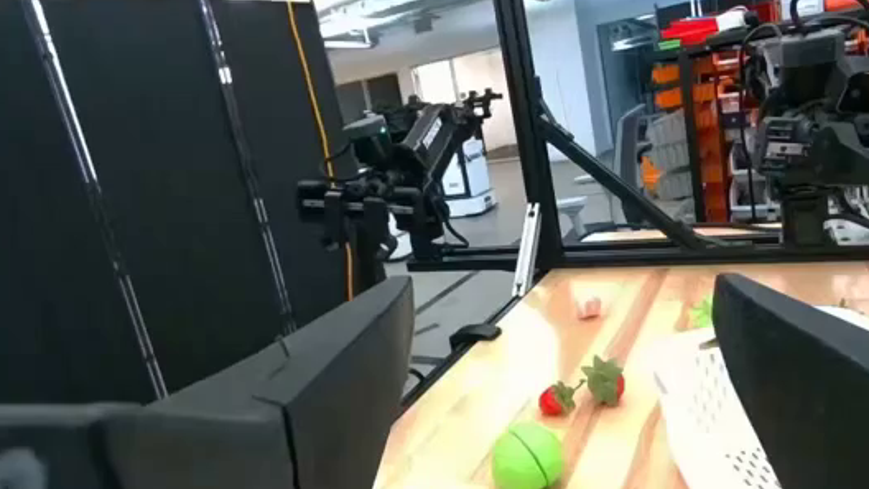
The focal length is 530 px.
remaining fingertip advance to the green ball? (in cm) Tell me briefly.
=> 18.3 centimetres in the pointing direction.
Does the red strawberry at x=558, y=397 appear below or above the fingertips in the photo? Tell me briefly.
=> The red strawberry at x=558, y=397 appears below the fingertips in the photo.
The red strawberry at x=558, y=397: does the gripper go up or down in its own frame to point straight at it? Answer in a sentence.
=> It's down in the gripper's frame.
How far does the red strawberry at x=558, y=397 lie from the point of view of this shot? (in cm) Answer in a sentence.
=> The red strawberry at x=558, y=397 sits about 45.4 centimetres away.
